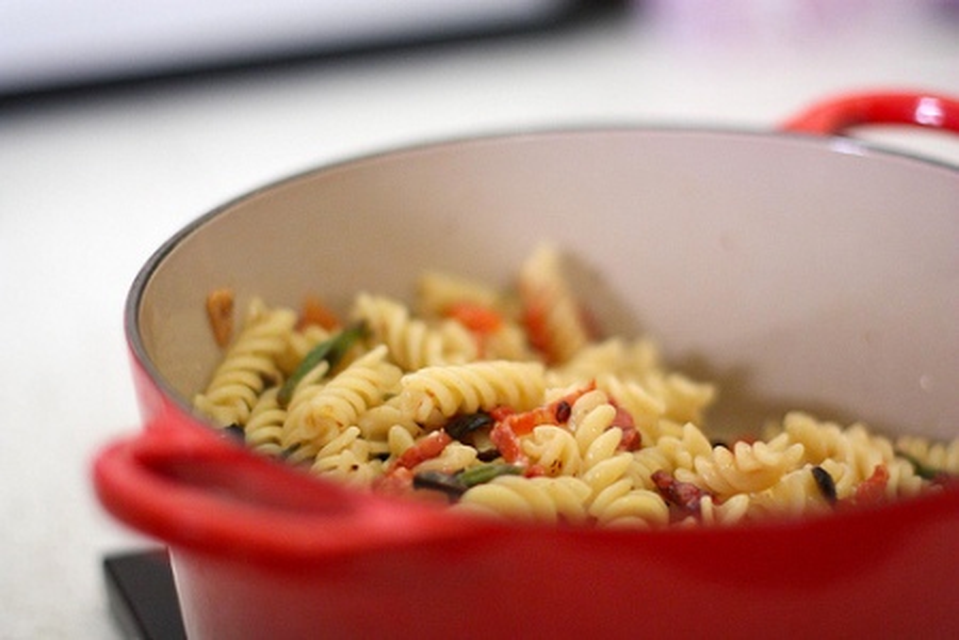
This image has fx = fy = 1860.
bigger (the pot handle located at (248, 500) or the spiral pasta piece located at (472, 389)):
pot handle
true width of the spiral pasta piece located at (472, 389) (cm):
1.5
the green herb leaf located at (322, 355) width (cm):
0.8
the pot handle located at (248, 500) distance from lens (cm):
42.1
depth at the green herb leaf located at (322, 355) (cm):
60.0
